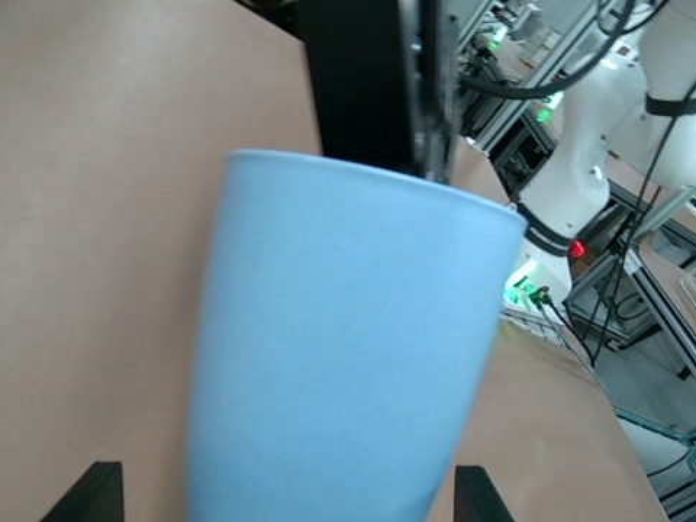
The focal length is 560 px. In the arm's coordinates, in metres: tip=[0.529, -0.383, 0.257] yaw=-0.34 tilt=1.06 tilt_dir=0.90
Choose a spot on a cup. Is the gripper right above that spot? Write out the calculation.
Cup: at (337, 400)
Going straight down, the gripper lands at: (291, 474)
Error right in the picture ≈ -0.007 m (as if seen from straight overhead; perspective puts the point's pixel right of the landing spot)
Error up in the picture ≈ -0.001 m
Picture right, in the arm's axes = (cos(yaw), sin(yaw)) = (cos(-0.34), sin(-0.34)) = (0.943, -0.333)
Picture up, in the arm's axes = (-sin(yaw), cos(yaw)) = (0.333, 0.943)
Move = error right × picture right + error up × picture up = -0.007 × (0.943, -0.333) + (-0.001) × (0.333, 0.943) = (-0.007, 0.001) m
New position = tip + move = (0.529, -0.383) + (-0.007, 0.001) = (0.522, -0.382) m
Length of the move = √((-0.007)² + 0.001²) = 0.007 m
Lined up (within 0.02 m)? 0.007 < 0.02, so yes
